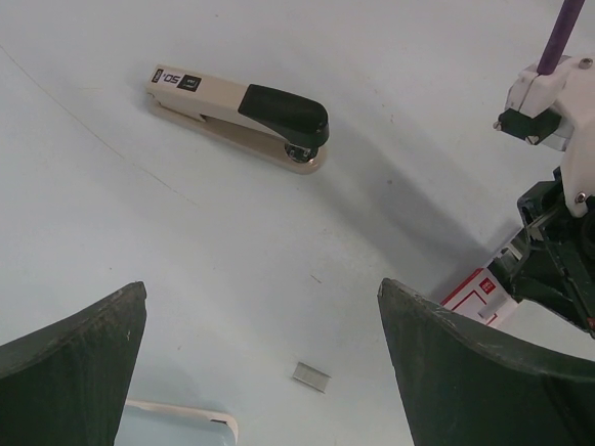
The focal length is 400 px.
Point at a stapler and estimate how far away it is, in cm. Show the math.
Pixel: (274, 125)
Opposite edges: (151, 75), (323, 144)
Size in the image = √((323 - 151)² + (144 - 75)²) = 185 px
Actual size ≈ 14.6 cm
Depth = focal length × actual size / size in the image = 400 × 14.6 / 185 = 31.6 cm
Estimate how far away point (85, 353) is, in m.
0.10
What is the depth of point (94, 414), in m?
0.10
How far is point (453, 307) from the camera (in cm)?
31.2
